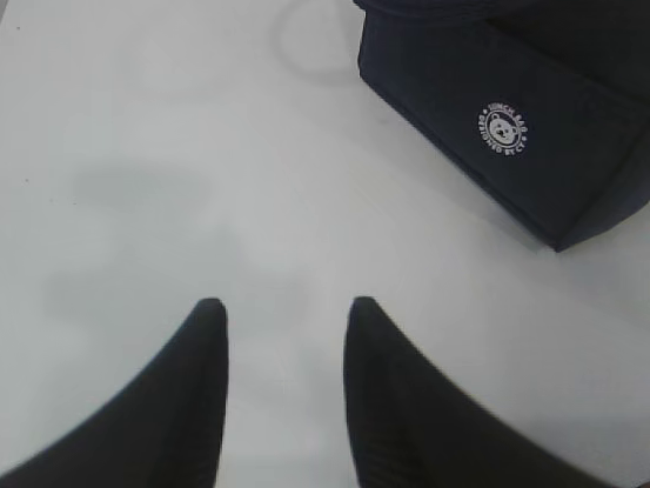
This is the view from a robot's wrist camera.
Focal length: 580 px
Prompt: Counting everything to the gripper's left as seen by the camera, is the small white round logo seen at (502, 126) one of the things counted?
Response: no

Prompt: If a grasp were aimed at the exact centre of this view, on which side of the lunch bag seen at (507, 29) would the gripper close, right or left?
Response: left

